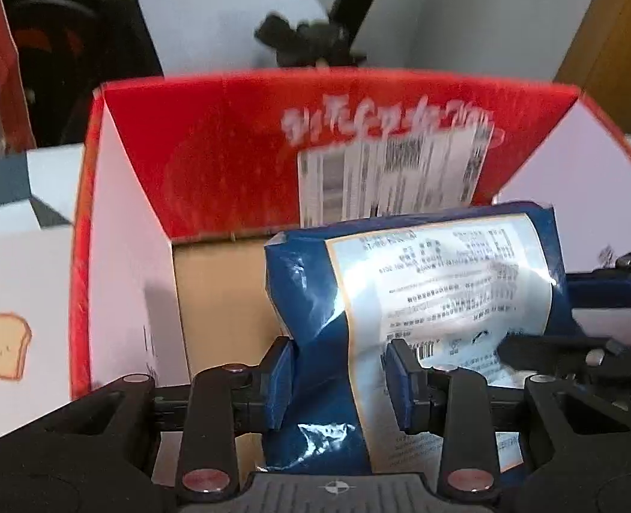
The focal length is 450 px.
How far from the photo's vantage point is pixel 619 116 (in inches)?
24.59

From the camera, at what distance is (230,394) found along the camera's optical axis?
0.090 meters

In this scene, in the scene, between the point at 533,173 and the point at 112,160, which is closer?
the point at 112,160

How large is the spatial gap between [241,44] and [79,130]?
0.374 meters

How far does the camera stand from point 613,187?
237 mm

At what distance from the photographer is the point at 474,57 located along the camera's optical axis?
838 millimetres

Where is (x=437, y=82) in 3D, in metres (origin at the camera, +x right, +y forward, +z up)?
(0.066, 0.225, 0.094)

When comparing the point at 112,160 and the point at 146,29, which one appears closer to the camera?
the point at 112,160

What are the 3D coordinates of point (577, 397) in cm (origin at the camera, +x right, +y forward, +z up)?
(5.3, 7.7, -2.9)

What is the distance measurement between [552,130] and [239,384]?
0.281 m

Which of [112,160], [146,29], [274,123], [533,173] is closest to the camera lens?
[112,160]

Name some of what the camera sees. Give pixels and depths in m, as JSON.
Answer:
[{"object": "blue snack bag", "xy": [407, 310], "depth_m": 0.148}, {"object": "brown cardboard floor", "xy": [215, 292], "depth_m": 0.263}, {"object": "red carton", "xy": [226, 149], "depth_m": 0.225}]

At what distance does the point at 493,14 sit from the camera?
743mm

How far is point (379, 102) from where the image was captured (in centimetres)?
22.6

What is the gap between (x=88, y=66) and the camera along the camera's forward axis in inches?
26.25

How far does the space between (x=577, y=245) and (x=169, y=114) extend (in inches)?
10.09

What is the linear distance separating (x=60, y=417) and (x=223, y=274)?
20.0 cm

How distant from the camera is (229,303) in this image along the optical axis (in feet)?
0.855
